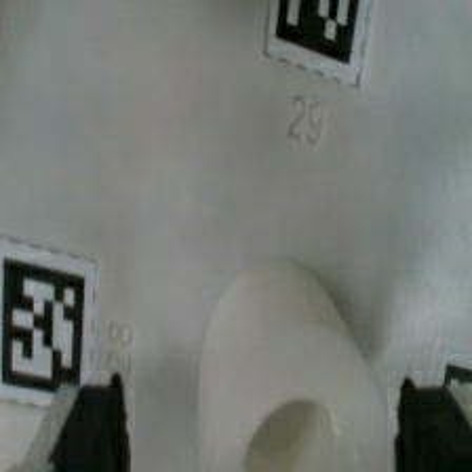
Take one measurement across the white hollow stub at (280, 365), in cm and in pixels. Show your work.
Real size ≈ 4.0 cm
Opposite edges: (201, 365), (365, 365)
Size in pixels = 365 - 201 = 164 px
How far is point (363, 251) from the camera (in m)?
0.094
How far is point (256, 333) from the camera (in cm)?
7.2
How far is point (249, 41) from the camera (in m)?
0.083
